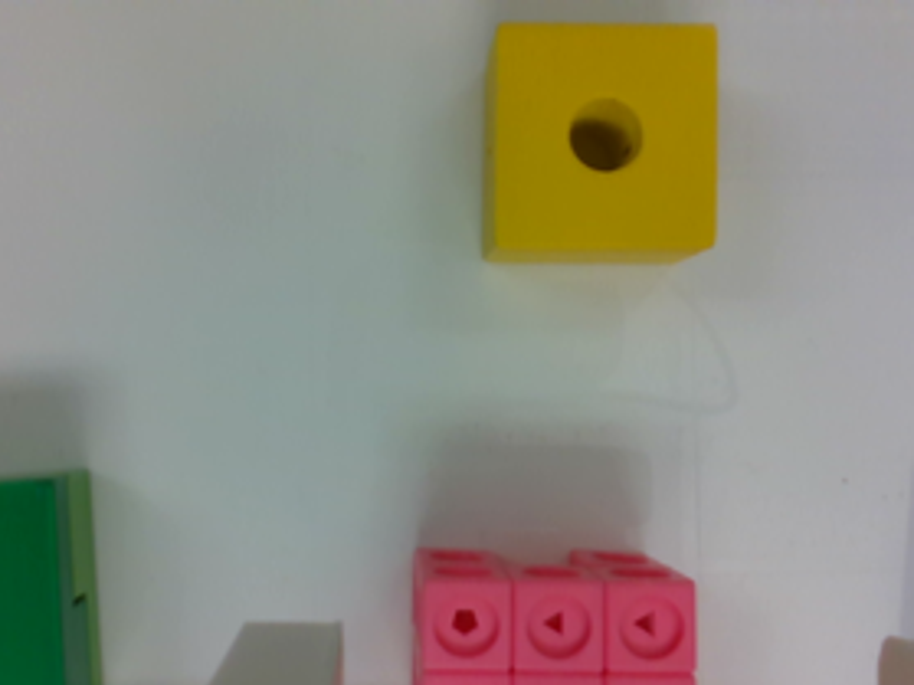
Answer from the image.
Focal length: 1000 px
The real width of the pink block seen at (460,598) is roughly 2.1 cm.
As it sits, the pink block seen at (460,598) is 3.7 cm tall.
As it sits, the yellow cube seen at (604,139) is 2.8 cm tall.
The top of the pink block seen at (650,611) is 3.8 cm above the table.
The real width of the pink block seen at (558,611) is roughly 1.8 cm.
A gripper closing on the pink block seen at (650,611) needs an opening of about 1.8 cm.
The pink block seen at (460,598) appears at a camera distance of 21.7 cm.
